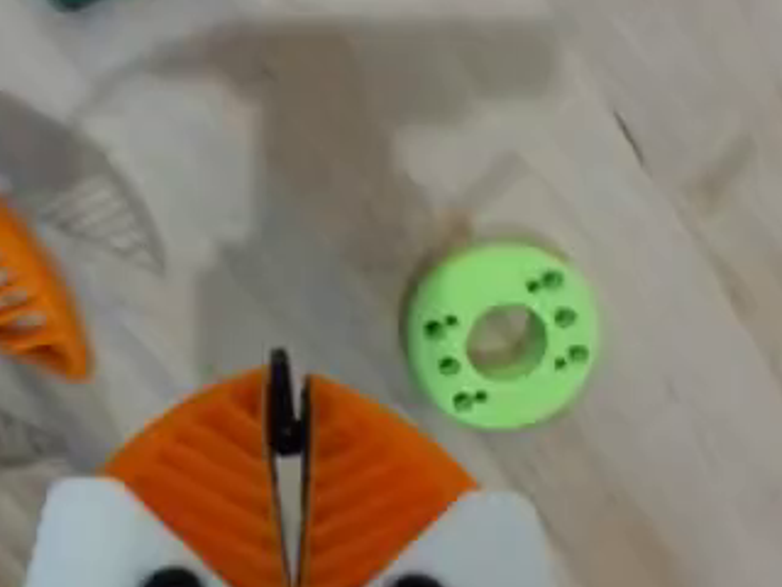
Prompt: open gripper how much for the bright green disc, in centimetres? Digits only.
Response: 8.8

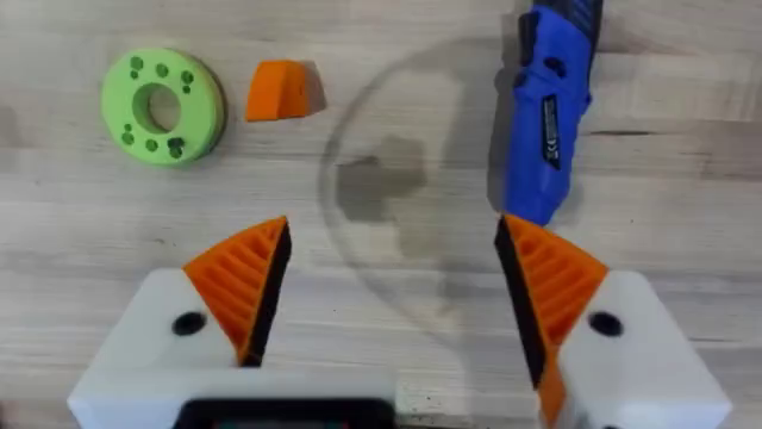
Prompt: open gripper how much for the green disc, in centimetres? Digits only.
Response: 9.1

